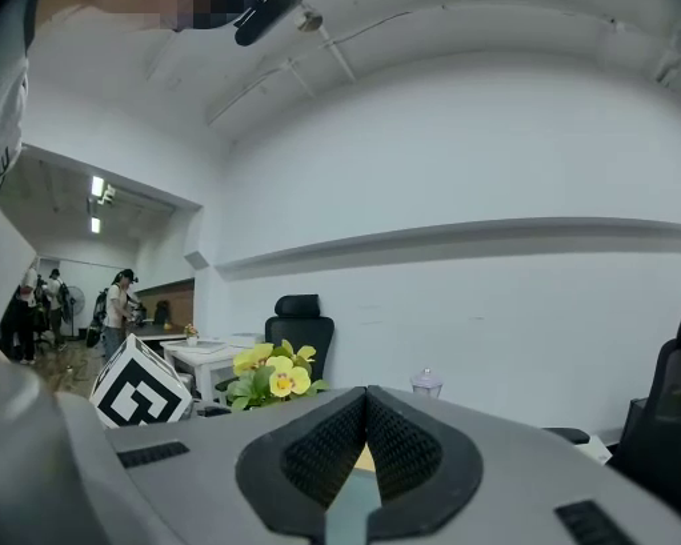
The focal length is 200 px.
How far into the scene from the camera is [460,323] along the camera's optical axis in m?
0.988

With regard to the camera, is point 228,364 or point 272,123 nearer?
point 228,364

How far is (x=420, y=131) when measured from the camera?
1140mm

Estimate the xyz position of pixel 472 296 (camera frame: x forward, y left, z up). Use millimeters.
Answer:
(981, -734, -126)

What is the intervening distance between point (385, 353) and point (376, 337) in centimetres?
11.6

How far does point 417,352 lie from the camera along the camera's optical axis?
1075 millimetres

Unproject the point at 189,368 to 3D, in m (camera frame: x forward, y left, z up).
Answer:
(2.490, 2.279, -1.367)

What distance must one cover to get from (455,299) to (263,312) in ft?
4.972

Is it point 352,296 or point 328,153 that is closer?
point 352,296

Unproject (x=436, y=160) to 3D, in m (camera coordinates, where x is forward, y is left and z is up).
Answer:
(1.059, -0.559, 0.686)

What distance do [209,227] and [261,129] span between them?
1249 millimetres

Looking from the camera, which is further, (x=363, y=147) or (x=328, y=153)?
(x=328, y=153)

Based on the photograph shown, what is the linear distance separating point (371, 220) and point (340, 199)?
29.3cm

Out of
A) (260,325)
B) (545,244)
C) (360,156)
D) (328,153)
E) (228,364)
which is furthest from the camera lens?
(260,325)

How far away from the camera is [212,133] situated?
82.23 inches

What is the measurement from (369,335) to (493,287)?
798 mm

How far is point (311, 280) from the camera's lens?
4.983ft

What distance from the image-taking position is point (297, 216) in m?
1.494

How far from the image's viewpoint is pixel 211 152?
209.2cm

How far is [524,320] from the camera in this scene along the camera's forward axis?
0.817 metres

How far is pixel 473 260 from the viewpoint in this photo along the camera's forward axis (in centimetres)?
101.0

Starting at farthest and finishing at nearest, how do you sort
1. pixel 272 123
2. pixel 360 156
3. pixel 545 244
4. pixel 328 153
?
pixel 272 123 > pixel 328 153 > pixel 360 156 > pixel 545 244

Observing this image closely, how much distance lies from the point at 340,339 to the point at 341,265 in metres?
0.507
